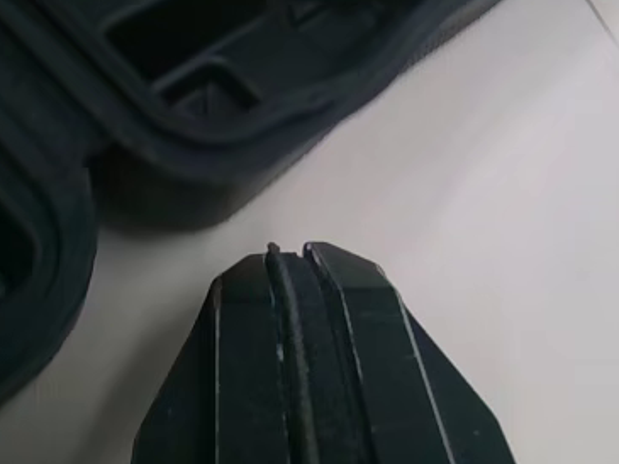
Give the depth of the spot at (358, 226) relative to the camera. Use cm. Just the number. 12.5
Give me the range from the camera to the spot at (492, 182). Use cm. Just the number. 13.9
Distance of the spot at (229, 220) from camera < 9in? Yep.
